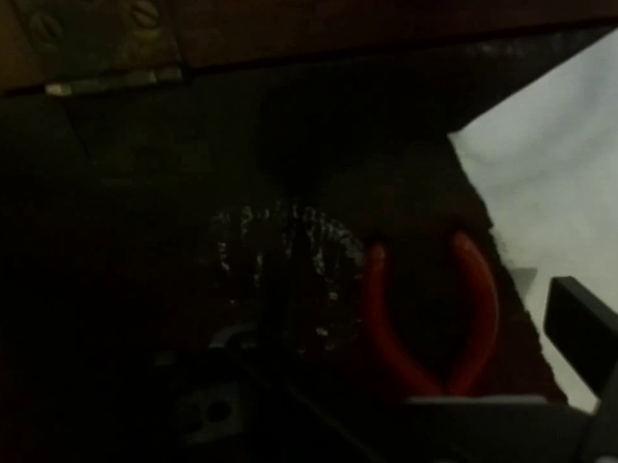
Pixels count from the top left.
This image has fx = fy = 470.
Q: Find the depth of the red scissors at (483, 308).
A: As far as I can tell, the red scissors at (483, 308) are 16.6 centimetres from the camera.
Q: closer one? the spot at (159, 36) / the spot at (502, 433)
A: Between the spot at (159, 36) and the spot at (502, 433), the one closer to the camera is the spot at (502, 433).
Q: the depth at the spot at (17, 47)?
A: In camera coordinates, the spot at (17, 47) has a depth of 13.7 centimetres.
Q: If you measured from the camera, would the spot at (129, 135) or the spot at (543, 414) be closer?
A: From the camera's viewpoint, the closer of the spot at (129, 135) and the spot at (543, 414) is the spot at (543, 414).
